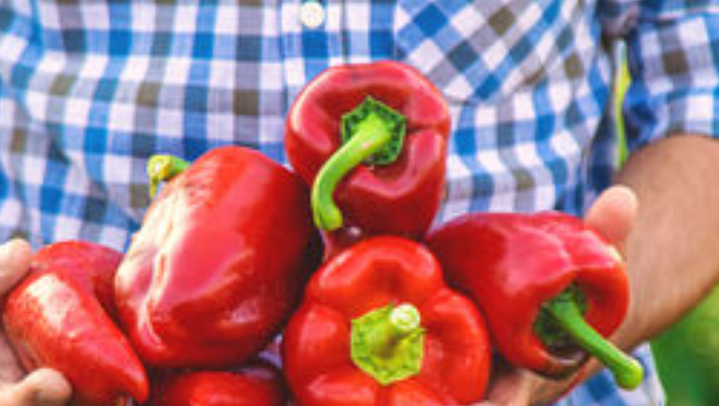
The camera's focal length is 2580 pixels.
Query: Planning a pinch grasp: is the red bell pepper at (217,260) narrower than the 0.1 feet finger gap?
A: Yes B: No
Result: B
